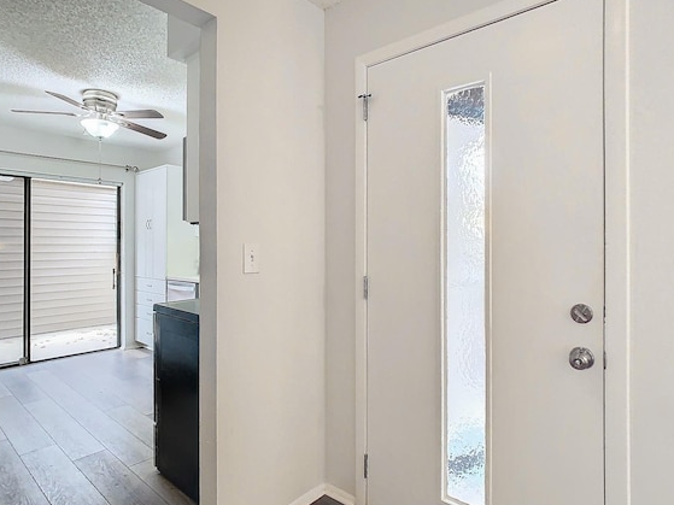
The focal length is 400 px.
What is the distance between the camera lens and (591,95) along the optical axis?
1.33 meters

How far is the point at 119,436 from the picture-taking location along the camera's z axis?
9.00 ft

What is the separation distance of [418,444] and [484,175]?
1.15 m

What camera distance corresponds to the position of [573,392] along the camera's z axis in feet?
4.47

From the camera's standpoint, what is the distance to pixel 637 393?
1.26 m

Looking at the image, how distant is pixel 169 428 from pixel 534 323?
77.1 inches

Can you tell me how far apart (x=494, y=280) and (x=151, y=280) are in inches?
181

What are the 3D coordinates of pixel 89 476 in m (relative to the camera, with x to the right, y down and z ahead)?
(-1.40, 1.27, 2.24)

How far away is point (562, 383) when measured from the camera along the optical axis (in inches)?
54.5

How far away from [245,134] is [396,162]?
665 mm

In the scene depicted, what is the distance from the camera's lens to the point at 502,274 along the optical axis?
4.94ft

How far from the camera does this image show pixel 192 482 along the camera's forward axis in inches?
80.8

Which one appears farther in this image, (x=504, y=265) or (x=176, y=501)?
(x=176, y=501)

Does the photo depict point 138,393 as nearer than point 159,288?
Yes

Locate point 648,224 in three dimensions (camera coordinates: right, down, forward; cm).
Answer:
(96, -8, 125)

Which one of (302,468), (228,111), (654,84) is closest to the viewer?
(654,84)

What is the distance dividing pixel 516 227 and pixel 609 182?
1.01 ft

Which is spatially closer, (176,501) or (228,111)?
(228,111)

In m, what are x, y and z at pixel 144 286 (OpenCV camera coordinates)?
(-2.50, 0.44, 5.17)

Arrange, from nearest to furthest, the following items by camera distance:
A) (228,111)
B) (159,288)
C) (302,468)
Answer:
(228,111), (302,468), (159,288)

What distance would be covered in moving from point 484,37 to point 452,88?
0.20m

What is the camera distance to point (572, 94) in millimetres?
1366

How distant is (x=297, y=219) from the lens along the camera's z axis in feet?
6.41
